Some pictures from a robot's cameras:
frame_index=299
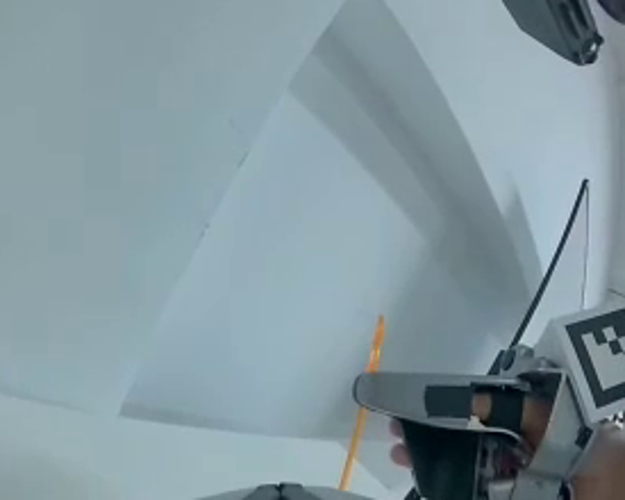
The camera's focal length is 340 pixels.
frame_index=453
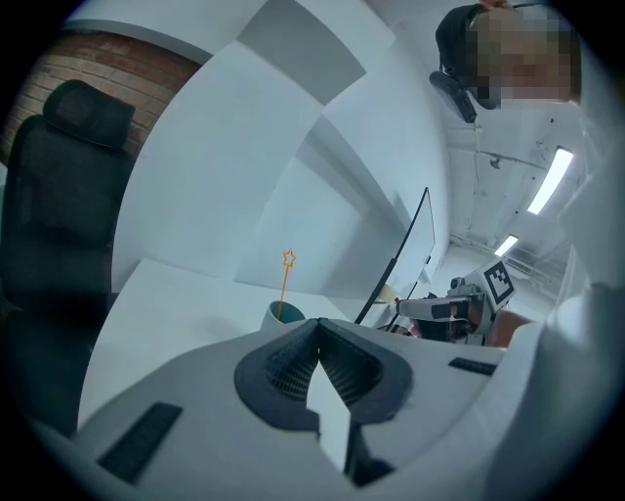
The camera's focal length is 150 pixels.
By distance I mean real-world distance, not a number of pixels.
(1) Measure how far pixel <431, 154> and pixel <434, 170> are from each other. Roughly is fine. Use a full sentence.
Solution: The direct distance between pixel <431, 154> and pixel <434, 170> works out to 22 cm.
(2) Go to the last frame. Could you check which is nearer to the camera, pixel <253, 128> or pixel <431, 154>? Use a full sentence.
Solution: Of pixel <253, 128> and pixel <431, 154>, the one in front from the camera's view is pixel <253, 128>.
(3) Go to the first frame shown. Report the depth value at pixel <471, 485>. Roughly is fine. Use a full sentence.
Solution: Pixel <471, 485> is at a depth of 20 cm.
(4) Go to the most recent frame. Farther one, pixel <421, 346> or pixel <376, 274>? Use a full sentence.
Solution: Of pixel <421, 346> and pixel <376, 274>, the more remote from the camera is pixel <376, 274>.
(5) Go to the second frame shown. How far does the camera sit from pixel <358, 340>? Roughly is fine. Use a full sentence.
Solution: The camera sees pixel <358, 340> at a depth of 8 cm.
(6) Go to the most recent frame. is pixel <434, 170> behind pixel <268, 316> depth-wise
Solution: yes
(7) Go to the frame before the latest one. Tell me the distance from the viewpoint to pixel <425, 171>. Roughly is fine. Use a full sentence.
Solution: From the lens, pixel <425, 171> is about 90 cm away.
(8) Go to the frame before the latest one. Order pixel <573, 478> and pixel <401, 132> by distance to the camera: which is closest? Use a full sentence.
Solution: Looking at pixel <573, 478> and pixel <401, 132>, the camera sits closer to pixel <573, 478>.
